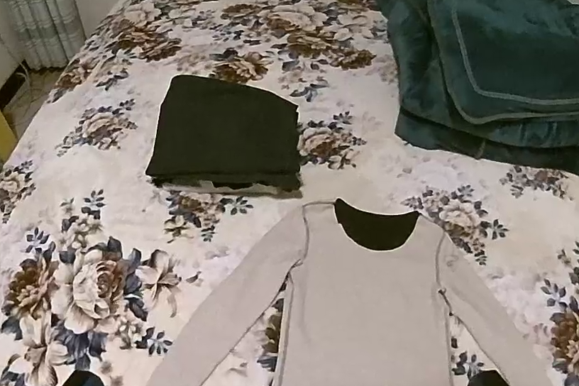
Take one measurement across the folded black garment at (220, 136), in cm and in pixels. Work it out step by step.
Physical size ~ 28.6 cm
Endpoints: (156, 127), (298, 148)
Size in the image = sqrt((298 - 156)**2 + (148 - 127)**2) = 144 px
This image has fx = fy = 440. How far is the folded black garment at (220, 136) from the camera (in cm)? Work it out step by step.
Distance = focal length * physical size / size in the image = 440 * 28.6 / 144 = 87.4 cm
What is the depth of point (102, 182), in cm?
90.2
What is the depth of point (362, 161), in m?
0.923
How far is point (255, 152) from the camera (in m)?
0.792
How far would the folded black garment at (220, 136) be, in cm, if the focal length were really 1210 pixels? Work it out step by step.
Distance = focal length * physical size / size in the image = 1210 * 28.6 / 144 = 240.3 cm
